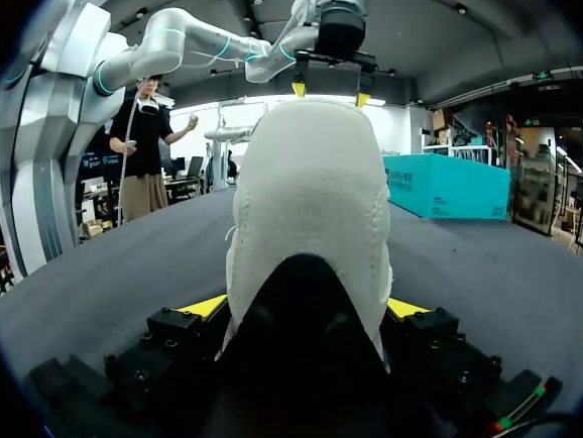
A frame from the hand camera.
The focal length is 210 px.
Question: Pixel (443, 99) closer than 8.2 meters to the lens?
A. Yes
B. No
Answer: A

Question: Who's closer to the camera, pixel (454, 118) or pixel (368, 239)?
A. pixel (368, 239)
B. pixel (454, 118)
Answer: A

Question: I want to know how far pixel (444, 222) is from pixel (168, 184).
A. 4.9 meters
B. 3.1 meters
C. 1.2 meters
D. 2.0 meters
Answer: D

